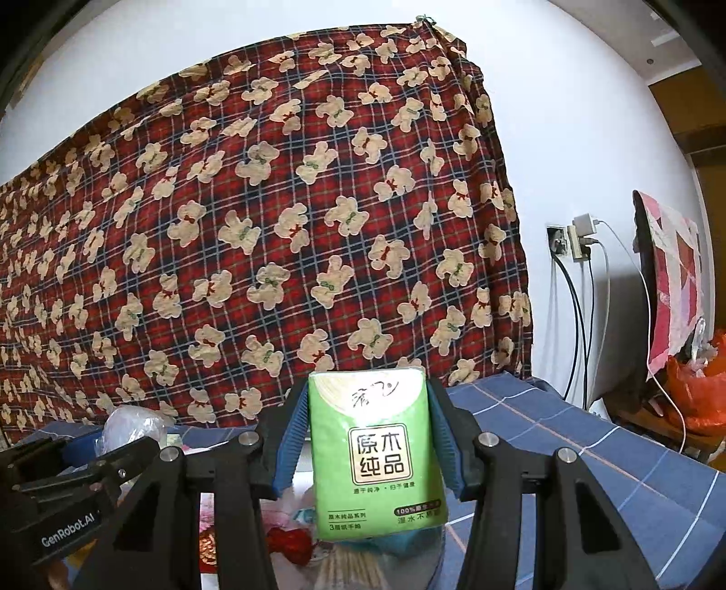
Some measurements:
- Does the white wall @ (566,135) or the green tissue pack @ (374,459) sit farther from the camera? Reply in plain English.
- The more distant is the white wall.
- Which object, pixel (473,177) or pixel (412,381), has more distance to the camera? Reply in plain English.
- Pixel (473,177), I'd say.
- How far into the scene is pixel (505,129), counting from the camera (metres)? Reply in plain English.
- The camera is 0.511 meters from pixel (505,129).
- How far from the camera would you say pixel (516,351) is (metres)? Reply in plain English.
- 0.497 meters.
